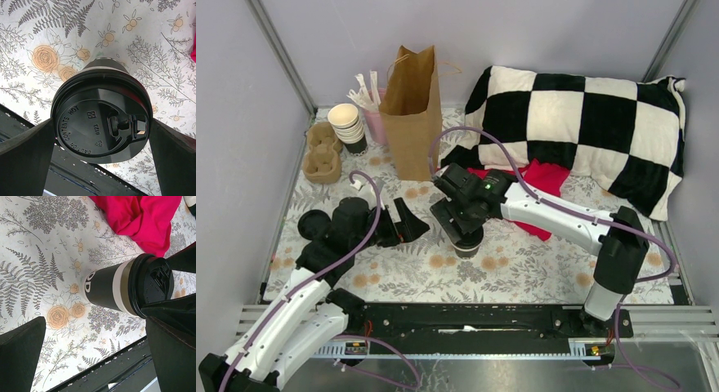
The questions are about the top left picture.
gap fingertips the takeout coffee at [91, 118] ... 13 millimetres
